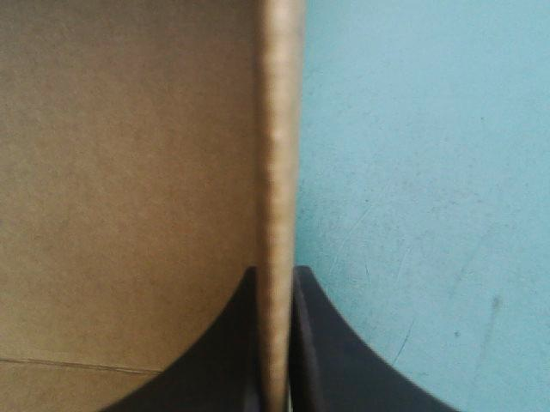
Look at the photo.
(1) What depth does the camera see the teal-green cover at x=412, y=172 at, in cm? Digits only.
Solution: 34.7
(2) What depth does the camera see point x=220, y=361 at, in cm? Digits only.
Solution: 7.4
(3) What depth does the camera see point x=529, y=265 at, in cm? Digits only.
Solution: 32.4
(4) What depth does the camera see point x=546, y=337 at, in cm? Digits only.
Solution: 31.1
(5) What depth does the camera see point x=314, y=208 at, in cm? Digits only.
Solution: 34.6
